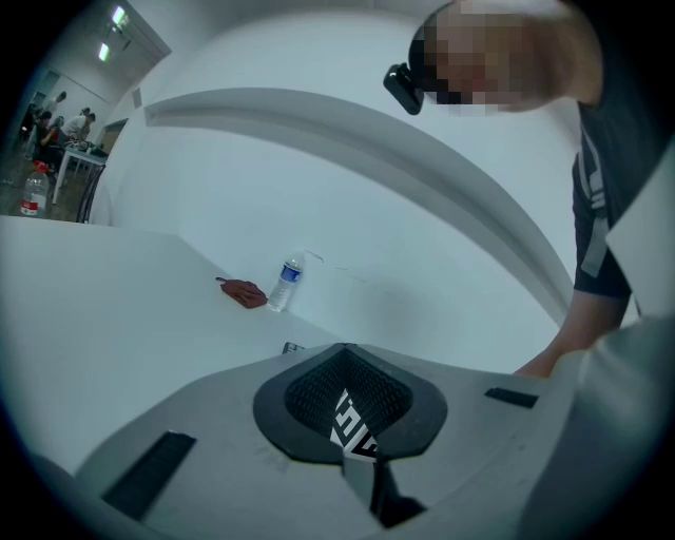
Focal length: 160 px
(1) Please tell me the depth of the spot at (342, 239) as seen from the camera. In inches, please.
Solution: 19.9 inches
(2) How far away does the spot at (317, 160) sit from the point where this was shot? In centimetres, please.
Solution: 50.6 centimetres
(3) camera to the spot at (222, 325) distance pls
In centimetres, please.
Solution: 33.2 centimetres
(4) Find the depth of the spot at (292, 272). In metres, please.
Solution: 0.481 metres
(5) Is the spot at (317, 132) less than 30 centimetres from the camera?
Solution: No
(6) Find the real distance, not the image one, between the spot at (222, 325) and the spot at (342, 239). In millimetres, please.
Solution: 419 millimetres
